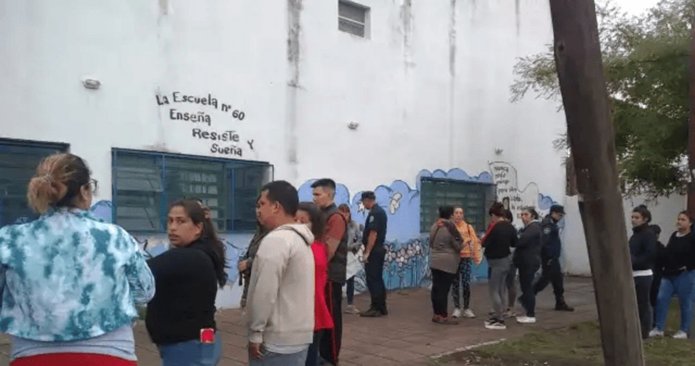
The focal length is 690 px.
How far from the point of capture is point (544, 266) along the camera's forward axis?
10.5 m

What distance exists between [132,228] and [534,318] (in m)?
5.62

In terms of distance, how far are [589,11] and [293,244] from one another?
194cm

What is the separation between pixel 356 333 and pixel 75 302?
20.3ft

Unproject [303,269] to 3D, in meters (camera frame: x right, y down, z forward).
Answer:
(-0.24, 0.47, 3.77)

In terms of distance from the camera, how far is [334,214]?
6746 mm

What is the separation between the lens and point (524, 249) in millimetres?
9406

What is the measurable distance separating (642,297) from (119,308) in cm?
689

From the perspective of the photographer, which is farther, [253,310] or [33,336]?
[253,310]

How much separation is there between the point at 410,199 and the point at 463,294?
2881 millimetres

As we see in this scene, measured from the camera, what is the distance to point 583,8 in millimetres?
2459

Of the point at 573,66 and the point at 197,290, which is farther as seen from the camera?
the point at 197,290

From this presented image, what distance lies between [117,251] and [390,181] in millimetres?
9958

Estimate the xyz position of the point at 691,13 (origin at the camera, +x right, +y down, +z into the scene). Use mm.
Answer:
(5355, -2644, 10727)

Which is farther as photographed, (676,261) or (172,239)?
(676,261)

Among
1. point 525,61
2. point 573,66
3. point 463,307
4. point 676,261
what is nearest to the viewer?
point 573,66

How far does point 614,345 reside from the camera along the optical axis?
2.54 meters

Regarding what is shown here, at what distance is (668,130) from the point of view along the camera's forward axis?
1055 centimetres

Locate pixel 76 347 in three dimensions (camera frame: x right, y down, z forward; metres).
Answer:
(-1.05, 0.63, 2.65)

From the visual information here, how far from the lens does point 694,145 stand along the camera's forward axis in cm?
868

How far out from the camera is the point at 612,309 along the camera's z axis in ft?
8.23

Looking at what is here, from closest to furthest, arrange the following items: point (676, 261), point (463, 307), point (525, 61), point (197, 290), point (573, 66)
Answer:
point (573, 66)
point (197, 290)
point (676, 261)
point (463, 307)
point (525, 61)

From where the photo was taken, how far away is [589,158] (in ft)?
8.09
